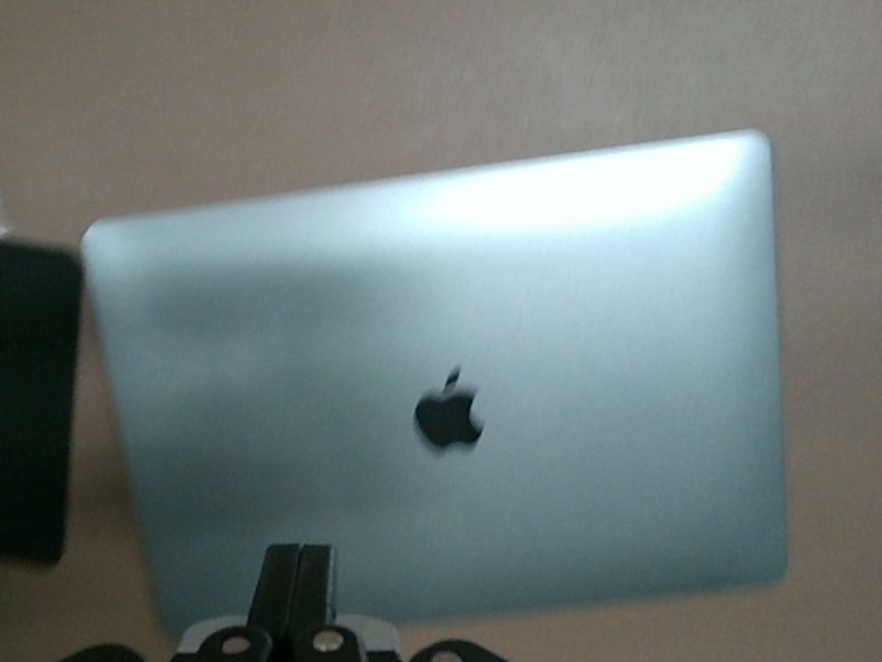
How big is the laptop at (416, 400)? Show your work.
Real size ≈ 30.4 cm
Edges: (120, 440), (776, 353)
Apparent size = sqrt((776 - 120)^2 + (440 - 353)^2) = 662 px
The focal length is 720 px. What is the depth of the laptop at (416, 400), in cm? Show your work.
Depth = focal length * real size / apparent size = 720 * 30.4 / 662 = 33.1 cm
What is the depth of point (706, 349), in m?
0.322
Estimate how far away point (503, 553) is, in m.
0.342
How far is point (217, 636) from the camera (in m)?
0.119
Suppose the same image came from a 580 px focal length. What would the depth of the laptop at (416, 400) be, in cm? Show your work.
Depth = focal length * real size / apparent size = 580 * 30.4 / 662 = 26.6 cm
